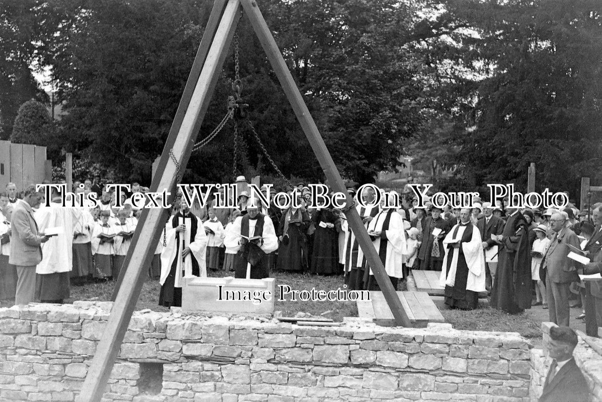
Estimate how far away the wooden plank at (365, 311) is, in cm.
757.0
